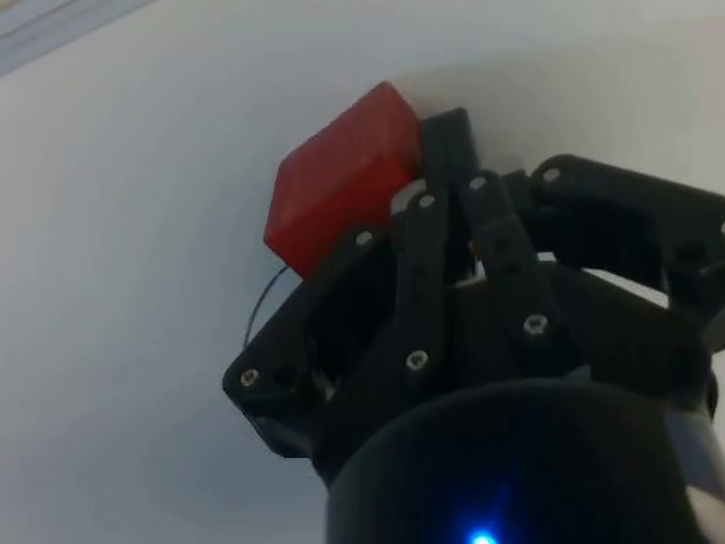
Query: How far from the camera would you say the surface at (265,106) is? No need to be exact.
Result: about 28 centimeters
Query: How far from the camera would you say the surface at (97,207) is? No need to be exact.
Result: about 31 centimeters
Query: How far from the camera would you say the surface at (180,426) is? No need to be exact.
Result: about 38 centimeters
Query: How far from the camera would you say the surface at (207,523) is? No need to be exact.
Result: about 43 centimeters
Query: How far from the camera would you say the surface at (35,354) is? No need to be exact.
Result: about 36 centimeters
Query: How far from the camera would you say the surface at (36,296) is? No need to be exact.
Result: about 34 centimeters
